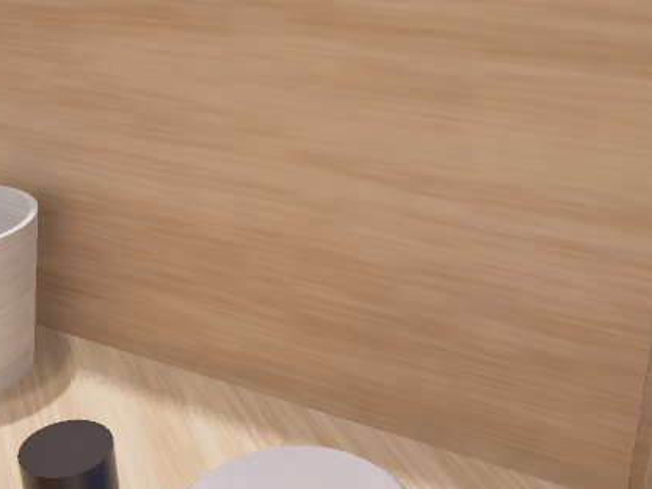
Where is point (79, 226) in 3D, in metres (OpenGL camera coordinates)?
(-0.116, 0.009, -0.426)

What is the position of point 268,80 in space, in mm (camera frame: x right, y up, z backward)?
(-22, 63, -346)

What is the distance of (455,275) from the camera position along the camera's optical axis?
1.113 feet

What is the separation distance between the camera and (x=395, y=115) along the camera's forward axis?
1.069ft

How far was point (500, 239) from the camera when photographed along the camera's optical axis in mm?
325

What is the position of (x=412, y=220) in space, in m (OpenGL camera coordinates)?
(0.033, 0.009, -0.339)

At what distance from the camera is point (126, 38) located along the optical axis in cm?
37.1

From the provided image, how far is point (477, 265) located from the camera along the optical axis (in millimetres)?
333

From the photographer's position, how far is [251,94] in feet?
1.16

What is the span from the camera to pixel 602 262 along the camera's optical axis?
0.31m

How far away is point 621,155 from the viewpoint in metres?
0.29

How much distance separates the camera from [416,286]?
0.35 meters
